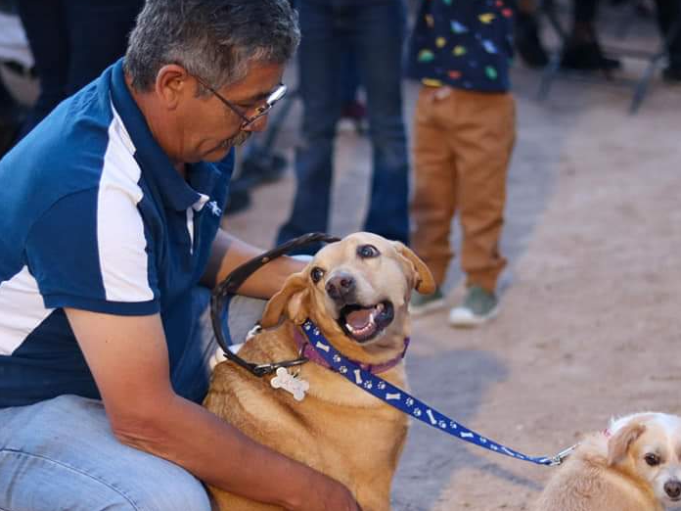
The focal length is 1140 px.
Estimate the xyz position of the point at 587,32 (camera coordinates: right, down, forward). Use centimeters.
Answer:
(192, -173, 895)

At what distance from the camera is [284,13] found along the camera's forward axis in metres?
2.60

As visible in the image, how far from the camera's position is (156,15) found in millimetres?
2543

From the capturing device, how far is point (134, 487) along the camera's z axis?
2.57 m

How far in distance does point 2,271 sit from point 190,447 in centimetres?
58

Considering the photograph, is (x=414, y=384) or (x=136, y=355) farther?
(x=414, y=384)

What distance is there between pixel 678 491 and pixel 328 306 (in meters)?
0.97

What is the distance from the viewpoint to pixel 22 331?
8.62 ft

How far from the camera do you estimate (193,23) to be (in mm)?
2487

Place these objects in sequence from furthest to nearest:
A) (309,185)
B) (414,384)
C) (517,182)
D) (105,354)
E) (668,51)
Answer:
(668,51), (517,182), (309,185), (414,384), (105,354)

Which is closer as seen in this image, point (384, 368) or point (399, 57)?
point (384, 368)

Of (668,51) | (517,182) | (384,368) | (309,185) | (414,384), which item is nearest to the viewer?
(384,368)

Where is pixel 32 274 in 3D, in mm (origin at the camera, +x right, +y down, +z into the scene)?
(-685, 42, 2529)

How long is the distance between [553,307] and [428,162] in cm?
85

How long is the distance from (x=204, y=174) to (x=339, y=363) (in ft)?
1.91

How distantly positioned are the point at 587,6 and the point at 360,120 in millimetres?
2464

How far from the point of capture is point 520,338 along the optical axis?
4799 millimetres

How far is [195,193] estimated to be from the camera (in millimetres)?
2693

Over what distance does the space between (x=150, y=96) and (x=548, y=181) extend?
4464 millimetres

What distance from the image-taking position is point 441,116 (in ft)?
15.9

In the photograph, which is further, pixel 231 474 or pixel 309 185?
pixel 309 185

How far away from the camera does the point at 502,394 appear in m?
4.30

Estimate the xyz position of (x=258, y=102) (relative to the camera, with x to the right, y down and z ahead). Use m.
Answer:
(-0.19, -0.35, 2.63)
